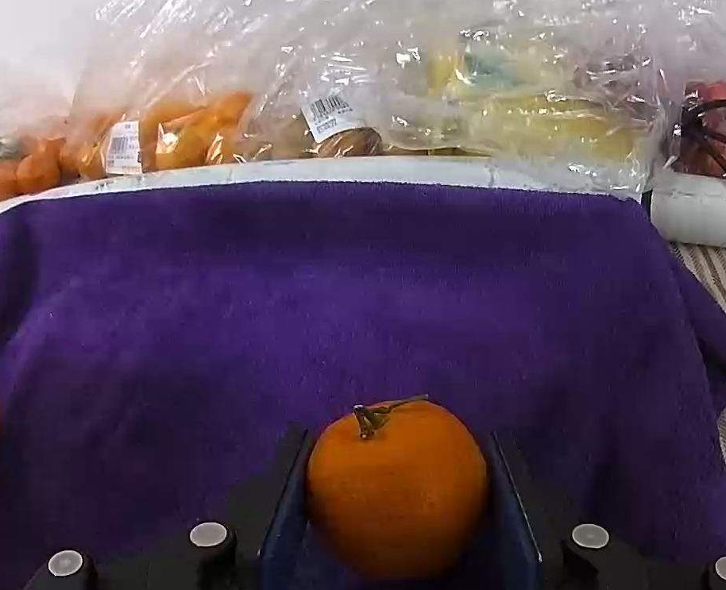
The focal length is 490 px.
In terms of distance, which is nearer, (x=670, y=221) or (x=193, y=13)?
(x=670, y=221)

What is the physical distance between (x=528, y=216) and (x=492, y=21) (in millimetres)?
125

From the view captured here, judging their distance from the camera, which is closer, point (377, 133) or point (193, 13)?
point (377, 133)

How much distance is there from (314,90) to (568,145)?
0.452 ft

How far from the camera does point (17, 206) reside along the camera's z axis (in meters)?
0.24

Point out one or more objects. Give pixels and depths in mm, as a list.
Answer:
- purple towel [327, 295]: 191 mm
- stemmed orange [396, 488]: 90 mm

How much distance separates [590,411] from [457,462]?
0.06m

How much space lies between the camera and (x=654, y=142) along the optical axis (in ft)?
0.49

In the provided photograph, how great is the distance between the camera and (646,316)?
0.13 meters

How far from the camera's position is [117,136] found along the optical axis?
30.1 centimetres

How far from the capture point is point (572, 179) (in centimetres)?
17.2

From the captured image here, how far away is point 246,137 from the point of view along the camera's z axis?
0.26m

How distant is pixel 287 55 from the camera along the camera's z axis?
0.907ft

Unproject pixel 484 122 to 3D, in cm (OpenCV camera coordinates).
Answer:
(5.1, -7.5, 19.8)

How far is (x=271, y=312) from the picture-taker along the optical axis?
19.1 centimetres

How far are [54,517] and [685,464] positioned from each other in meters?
0.20

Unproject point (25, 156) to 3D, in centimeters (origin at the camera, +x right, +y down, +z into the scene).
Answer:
(-29.2, -12.1, 33.6)

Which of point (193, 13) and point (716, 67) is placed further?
point (193, 13)
